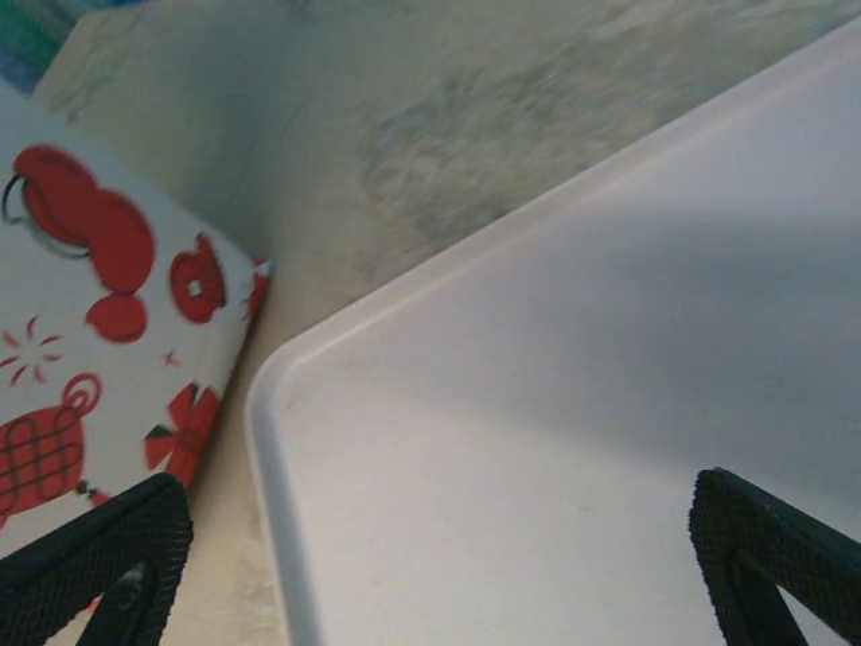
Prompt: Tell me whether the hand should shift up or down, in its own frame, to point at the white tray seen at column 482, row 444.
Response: The gripper should go down.

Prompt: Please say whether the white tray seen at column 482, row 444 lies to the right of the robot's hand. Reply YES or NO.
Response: YES

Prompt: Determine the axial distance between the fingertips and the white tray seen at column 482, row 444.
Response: The white tray seen at column 482, row 444 is 106 millimeters ahead.

